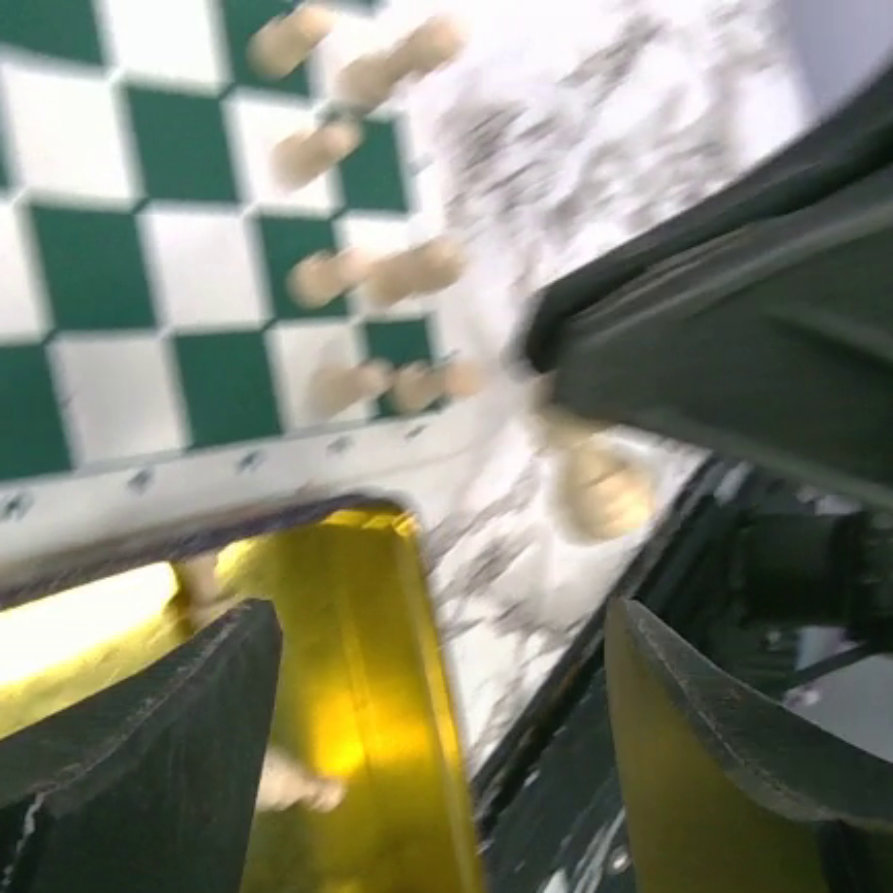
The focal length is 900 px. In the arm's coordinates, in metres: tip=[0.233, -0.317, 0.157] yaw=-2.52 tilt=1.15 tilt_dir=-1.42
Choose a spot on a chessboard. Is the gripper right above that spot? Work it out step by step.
Chessboard: at (27, 248)
Where the gripper would land: (90, 603)
Gap right in the image: about -0.020 m
Gap up in the image: about 0.096 m
Image right, in the arm's axes = (cos(yaw), sin(yaw)) = (cos(-2.52), sin(-2.52)) = (-0.813, -0.582)
Image up, in the arm's axes = (-sin(yaw), cos(yaw)) = (0.582, -0.813)
Move = gap right * image right + gap up * image up = -0.020 * (-0.813, -0.582) + 0.096 * (0.582, -0.813) = (0.072, -0.066) m
Target = tip + move = (0.233, -0.317) + (0.072, -0.066) = (0.305, -0.383) m
Length of the move = sqrt(0.072^2 + (-0.066)^2) = 0.098 m
Lined up (within 0.02 m)? 0.098 >= 0.02, so no
